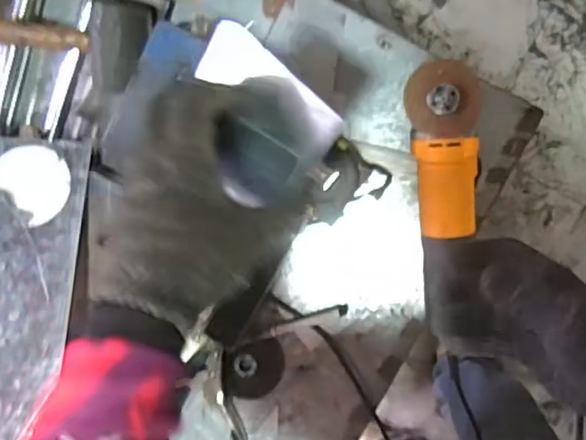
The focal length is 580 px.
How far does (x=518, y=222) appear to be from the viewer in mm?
1106

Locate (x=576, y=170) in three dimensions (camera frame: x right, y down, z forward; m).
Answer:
(0.562, -0.098, 1.081)

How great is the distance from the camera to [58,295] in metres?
0.510

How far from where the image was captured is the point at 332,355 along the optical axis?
68.7cm

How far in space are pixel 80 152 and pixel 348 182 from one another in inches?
10.17

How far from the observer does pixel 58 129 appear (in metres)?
0.701

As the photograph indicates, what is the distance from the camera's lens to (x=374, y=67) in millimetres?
635

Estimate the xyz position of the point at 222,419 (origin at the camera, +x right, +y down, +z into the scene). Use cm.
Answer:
(-8.1, 24.0, 72.0)

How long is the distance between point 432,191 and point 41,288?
0.366 m

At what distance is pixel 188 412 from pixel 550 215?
0.771m

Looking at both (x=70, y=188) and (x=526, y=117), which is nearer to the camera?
(x=70, y=188)

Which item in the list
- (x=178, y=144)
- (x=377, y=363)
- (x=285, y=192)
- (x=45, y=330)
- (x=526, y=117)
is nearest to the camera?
(x=178, y=144)

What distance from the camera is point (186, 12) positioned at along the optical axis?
67.9 cm

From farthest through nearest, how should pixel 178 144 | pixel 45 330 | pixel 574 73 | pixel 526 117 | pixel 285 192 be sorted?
pixel 574 73 → pixel 526 117 → pixel 45 330 → pixel 285 192 → pixel 178 144

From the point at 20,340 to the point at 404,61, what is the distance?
0.457 m

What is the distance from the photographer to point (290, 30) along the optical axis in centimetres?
65.1

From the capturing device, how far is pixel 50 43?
2.126ft

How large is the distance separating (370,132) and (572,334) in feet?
1.126

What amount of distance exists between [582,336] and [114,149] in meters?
0.418

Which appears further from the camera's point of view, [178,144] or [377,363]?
[377,363]

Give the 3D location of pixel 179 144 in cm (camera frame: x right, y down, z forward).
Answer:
(-6.9, -4.7, 37.0)

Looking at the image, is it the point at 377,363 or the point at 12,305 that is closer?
the point at 12,305

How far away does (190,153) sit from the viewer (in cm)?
37.2
